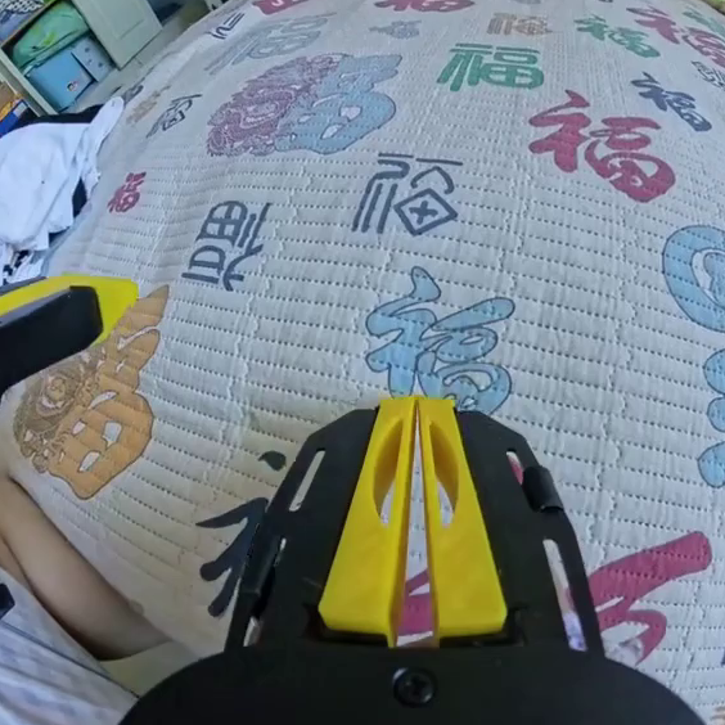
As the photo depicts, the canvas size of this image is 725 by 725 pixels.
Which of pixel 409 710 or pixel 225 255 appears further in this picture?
pixel 225 255

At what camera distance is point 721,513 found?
0.124 metres

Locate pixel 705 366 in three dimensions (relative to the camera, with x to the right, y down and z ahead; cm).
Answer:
(20.1, -0.4, 15.2)

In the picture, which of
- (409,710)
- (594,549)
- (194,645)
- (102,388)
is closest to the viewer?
(409,710)

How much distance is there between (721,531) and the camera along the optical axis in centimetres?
12.0

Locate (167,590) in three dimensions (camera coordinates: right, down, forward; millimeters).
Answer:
(-129, 136, 183)

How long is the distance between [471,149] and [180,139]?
0.306 m

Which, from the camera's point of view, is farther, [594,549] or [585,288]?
[585,288]

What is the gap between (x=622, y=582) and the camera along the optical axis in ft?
0.432

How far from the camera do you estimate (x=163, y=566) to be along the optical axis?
19.0 cm

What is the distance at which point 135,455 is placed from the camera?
224 mm

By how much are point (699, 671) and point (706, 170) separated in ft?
1.215

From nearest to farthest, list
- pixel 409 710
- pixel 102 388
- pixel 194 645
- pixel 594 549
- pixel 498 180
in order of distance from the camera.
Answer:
pixel 409 710
pixel 594 549
pixel 194 645
pixel 498 180
pixel 102 388

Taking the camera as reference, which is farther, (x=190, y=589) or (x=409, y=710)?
(x=190, y=589)

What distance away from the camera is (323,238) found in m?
0.234

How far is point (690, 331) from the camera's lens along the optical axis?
15.9 centimetres

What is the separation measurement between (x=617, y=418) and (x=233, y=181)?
1.079ft

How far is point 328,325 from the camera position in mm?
214

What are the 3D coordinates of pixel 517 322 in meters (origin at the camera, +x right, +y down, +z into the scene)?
(0.085, -0.024, 0.187)

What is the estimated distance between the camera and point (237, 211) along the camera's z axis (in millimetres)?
268

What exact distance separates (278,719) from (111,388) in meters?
0.287

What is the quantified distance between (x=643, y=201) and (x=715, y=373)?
127 mm

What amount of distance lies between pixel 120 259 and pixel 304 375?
0.238m
